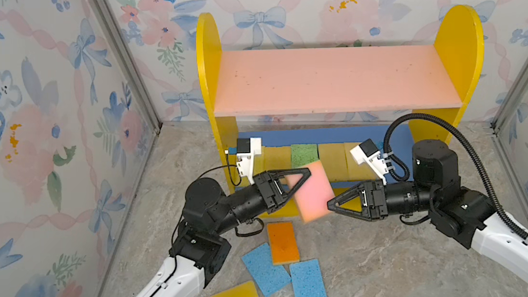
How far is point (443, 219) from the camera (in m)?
0.563
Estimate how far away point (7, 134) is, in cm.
63.4
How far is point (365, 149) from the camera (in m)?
0.658
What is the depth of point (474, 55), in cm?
64.5
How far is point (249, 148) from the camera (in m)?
0.657
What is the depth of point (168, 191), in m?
1.058
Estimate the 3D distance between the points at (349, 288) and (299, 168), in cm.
38.9
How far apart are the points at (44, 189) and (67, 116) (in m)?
0.177
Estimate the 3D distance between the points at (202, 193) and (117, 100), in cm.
66.1
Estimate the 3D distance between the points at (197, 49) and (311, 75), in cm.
24.1
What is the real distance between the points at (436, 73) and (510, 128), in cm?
61.3
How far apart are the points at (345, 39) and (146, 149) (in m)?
0.748
